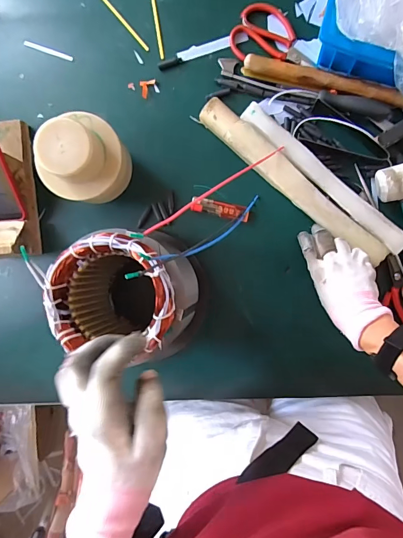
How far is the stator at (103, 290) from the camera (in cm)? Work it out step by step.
Endpoints: (42, 295), (200, 295)
Real size ≈ 19.9 cm
Apparent size = 200 - 42 = 158 px
Focal length ≈ 370 px
Depth = focal length × real size / apparent size = 370 × 19.9 / 158 = 46.6 cm
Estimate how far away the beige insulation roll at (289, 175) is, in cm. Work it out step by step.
Endpoints: (205, 104), (382, 261)
Real size ≈ 34.4 cm
Apparent size = √((382 - 205)² + (261 - 104)²) = 237 px
Depth = focal length × real size / apparent size = 370 × 34.4 / 237 = 53.7 cm
